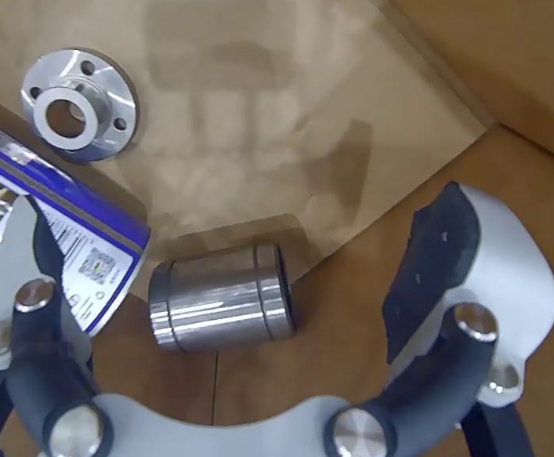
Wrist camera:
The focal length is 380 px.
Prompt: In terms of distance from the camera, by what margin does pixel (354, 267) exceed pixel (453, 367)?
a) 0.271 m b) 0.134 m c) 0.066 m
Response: b

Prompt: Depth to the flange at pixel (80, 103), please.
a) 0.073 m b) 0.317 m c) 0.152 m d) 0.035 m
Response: c

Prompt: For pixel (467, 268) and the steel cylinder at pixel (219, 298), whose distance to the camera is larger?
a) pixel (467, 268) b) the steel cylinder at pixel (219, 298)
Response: b

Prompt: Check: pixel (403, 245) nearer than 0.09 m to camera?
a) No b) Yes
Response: a

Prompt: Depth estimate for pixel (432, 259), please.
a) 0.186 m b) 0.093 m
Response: b

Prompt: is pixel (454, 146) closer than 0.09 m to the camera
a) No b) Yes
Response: a

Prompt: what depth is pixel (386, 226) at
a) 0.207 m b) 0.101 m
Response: a

